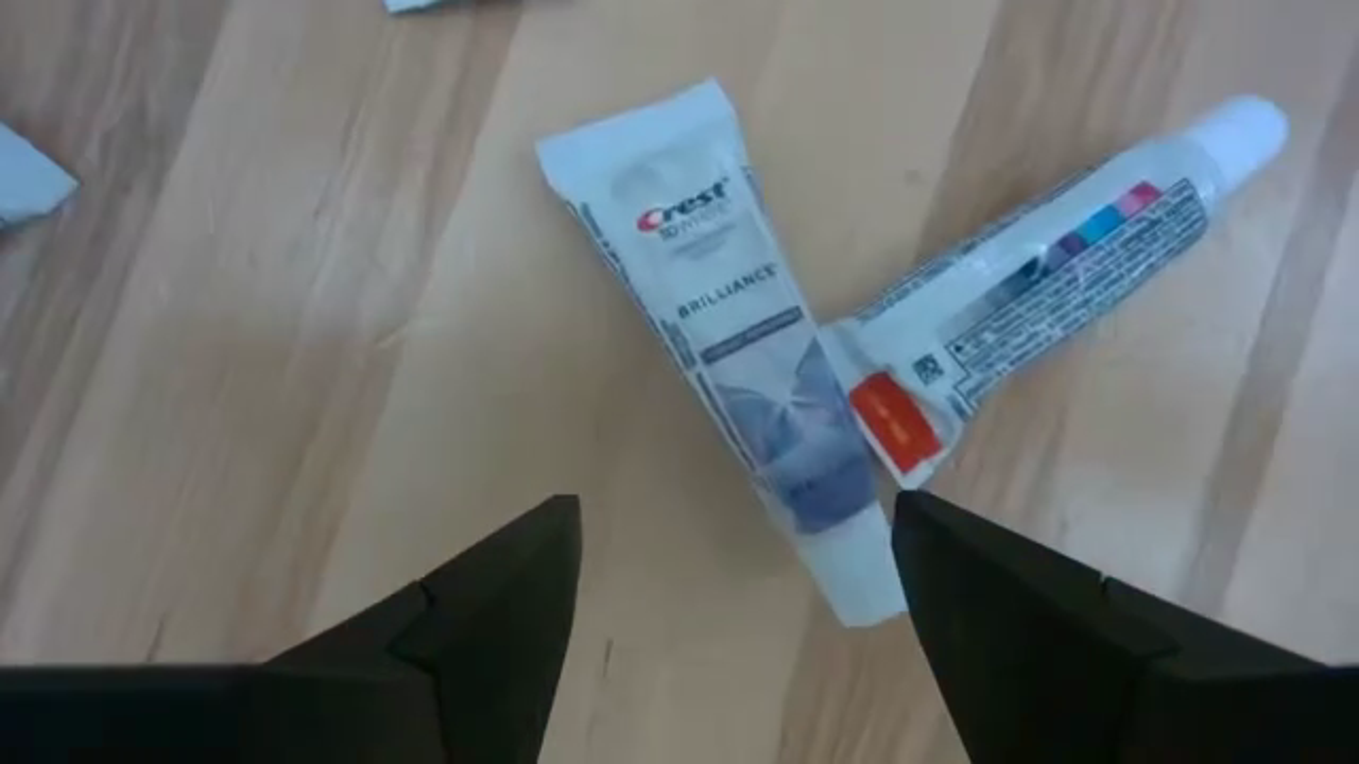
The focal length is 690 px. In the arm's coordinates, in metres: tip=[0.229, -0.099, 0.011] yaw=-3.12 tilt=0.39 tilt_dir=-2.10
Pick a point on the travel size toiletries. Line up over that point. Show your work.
Travel size toiletries: at (731, 349)
Spot straight below the gripper: (702, 480)
Gap right in the image ≈ 0.001 m
Gap up in the image ≈ 0.026 m
Image right, in the arm's axes = (cos(yaw), sin(yaw)) = (cos(-3.12), sin(-3.12)) = (-1.000, -0.022)
Image up, in the arm's axes = (-sin(yaw), cos(yaw)) = (0.022, -1.000)
Move = gap right × image right + gap up × image up = 0.001 × (-1.000, -0.022) + 0.026 × (0.022, -1.000) = (0.000, -0.026) m
Goal = tip + move = (0.229, -0.099) + (0.000, -0.026) = (0.229, -0.125) m
Distance to move = √(0.000² + (-0.026)²) = 0.026 m
Lined up before moving (within 0.02 m)? 0.026 ≥ 0.02, so no
